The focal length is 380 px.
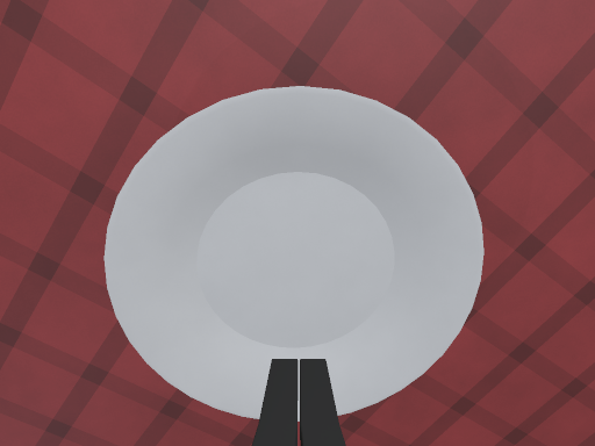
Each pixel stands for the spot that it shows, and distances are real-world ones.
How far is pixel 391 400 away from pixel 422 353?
0.061 meters

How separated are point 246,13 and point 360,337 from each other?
19.2cm

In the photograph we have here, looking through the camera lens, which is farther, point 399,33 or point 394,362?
point 394,362

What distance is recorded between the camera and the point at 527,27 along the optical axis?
18.6 cm

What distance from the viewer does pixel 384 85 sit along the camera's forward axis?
0.192 meters

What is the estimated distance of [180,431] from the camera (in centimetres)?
27.3

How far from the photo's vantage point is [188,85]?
0.616ft

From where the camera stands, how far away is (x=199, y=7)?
6.91 inches

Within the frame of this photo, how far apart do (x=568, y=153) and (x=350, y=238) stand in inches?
5.06

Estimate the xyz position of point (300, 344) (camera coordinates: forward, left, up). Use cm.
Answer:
(24.5, -0.2, -7.8)

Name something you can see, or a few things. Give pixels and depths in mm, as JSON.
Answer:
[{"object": "plate", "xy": [293, 247], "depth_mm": 219}]

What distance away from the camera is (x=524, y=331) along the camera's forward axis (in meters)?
0.255

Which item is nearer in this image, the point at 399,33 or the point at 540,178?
the point at 399,33

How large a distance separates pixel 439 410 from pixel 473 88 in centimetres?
22.2

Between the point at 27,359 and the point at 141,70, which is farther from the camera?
the point at 27,359

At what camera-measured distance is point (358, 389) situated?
0.797ft

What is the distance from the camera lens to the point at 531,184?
216mm

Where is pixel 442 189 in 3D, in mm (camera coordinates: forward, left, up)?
(195, -74, 17)
